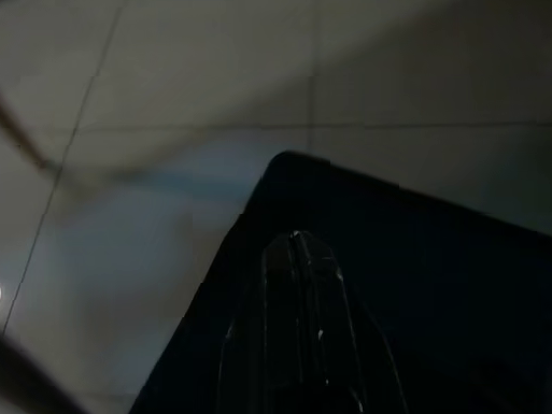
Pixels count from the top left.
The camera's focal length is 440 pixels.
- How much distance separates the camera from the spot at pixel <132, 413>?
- 31.7 in.
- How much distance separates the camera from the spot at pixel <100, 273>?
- 36.7 in.
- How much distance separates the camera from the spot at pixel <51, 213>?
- 39.8 in.
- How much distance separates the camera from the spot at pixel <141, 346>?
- 33.7 in.
